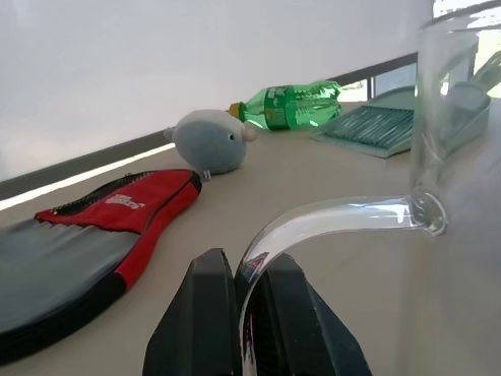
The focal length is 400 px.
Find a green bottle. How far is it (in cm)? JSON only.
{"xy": [287, 106], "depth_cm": 55.8}
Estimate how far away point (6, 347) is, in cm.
21.3
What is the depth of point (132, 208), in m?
0.343
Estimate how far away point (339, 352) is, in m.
0.064
